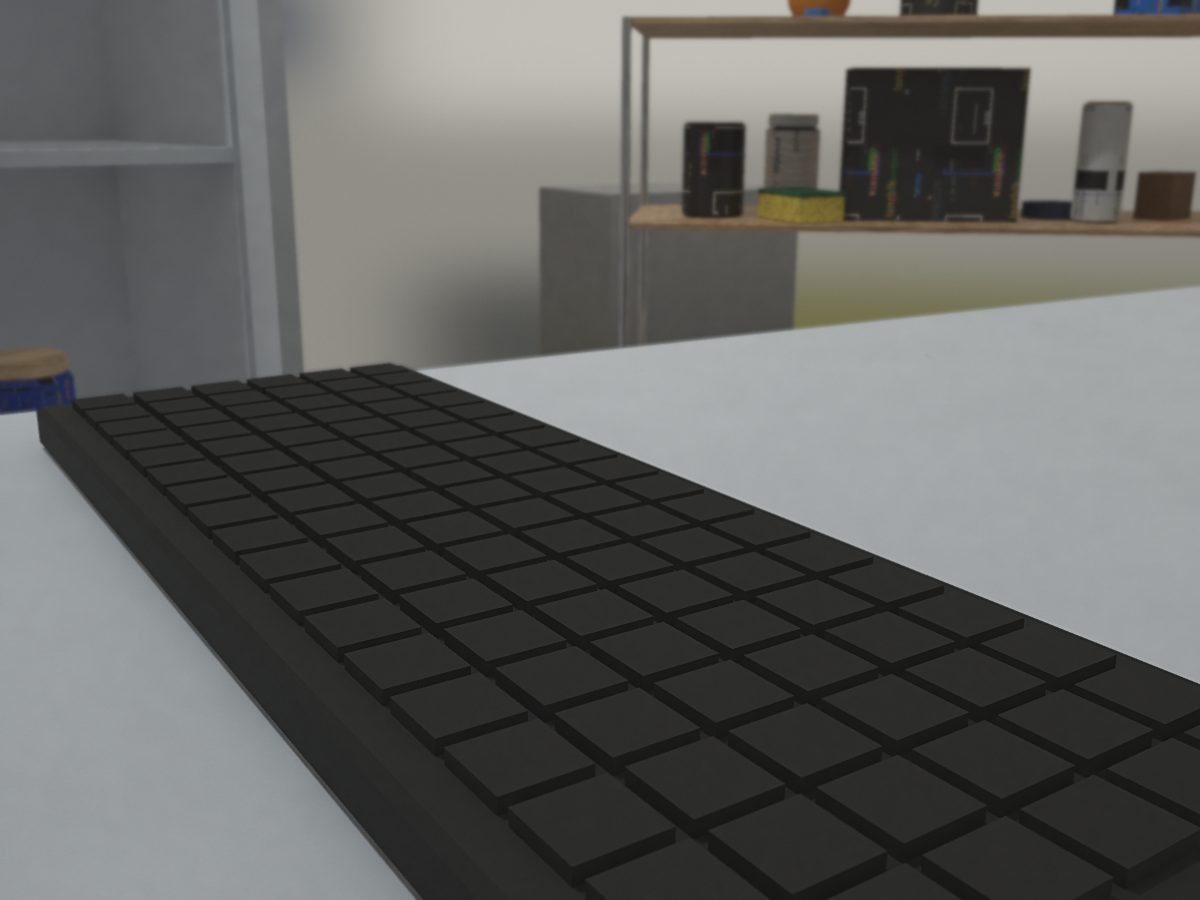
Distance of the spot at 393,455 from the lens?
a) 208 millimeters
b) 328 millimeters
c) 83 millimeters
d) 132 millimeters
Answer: b) 328 millimeters
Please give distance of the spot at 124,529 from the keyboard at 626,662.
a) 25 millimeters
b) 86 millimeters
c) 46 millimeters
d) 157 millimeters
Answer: d) 157 millimeters
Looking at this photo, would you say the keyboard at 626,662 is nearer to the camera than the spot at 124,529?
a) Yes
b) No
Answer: a) Yes
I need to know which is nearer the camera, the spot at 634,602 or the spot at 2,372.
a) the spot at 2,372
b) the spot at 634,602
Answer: b) the spot at 634,602
